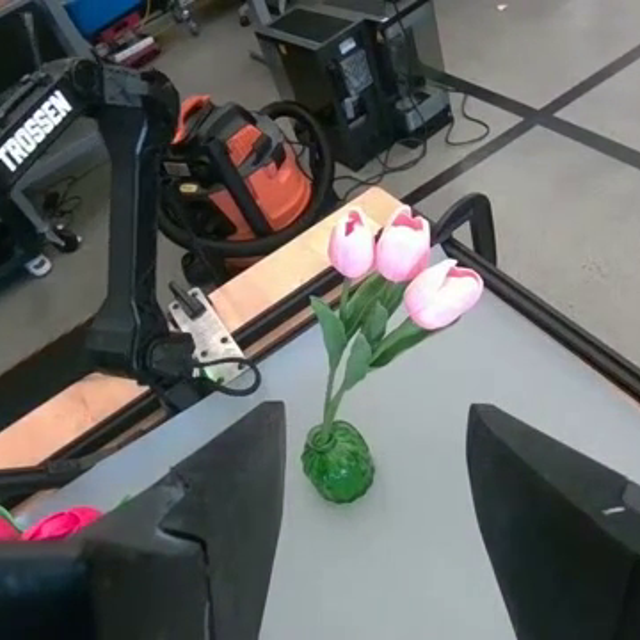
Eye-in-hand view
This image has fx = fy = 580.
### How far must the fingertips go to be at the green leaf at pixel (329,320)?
11.4 in

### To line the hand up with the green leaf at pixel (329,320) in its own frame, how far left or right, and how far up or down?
left by 0.3 in and down by 3.3 in

